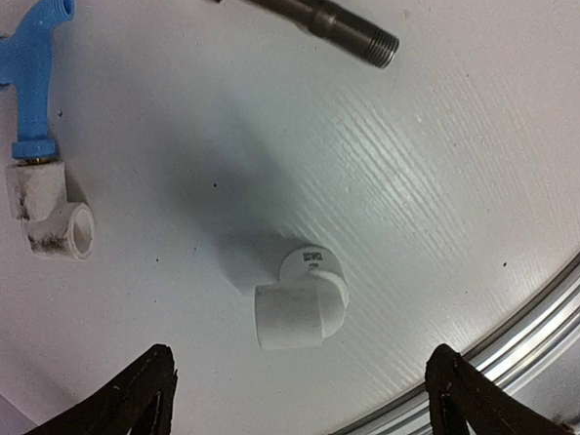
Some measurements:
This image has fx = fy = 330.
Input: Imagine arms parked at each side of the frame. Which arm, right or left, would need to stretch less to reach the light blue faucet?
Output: Left
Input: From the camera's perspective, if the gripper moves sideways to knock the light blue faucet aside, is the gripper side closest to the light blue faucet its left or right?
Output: Left
